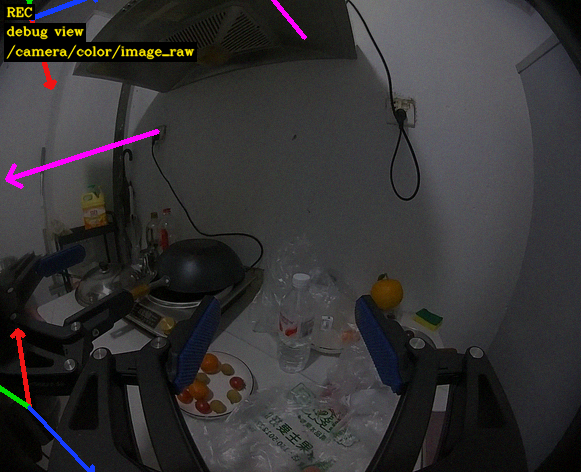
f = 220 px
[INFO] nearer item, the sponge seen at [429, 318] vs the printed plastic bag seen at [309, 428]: the printed plastic bag
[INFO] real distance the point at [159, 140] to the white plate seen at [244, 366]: 39.5 inches
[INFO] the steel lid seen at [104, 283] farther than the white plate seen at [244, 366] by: 7.7 inches
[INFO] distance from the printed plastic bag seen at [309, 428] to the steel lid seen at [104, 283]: 31.3 inches
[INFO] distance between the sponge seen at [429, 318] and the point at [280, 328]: 19.2 inches
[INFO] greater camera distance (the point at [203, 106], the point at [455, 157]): the point at [203, 106]
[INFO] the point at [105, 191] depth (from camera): 36.4 inches
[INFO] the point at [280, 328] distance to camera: 16.4 inches
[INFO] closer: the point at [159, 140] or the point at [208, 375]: the point at [208, 375]
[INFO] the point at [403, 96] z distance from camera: 20.3 inches
